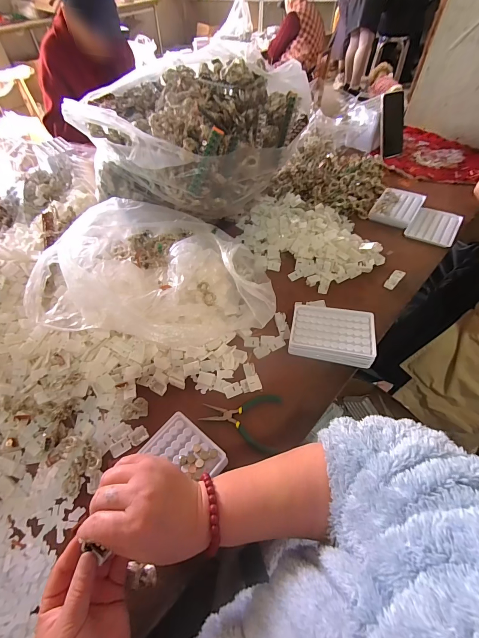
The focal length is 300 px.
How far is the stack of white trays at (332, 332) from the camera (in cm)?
51.1
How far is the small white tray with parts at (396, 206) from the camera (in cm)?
73.0
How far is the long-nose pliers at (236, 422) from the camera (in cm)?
45.0
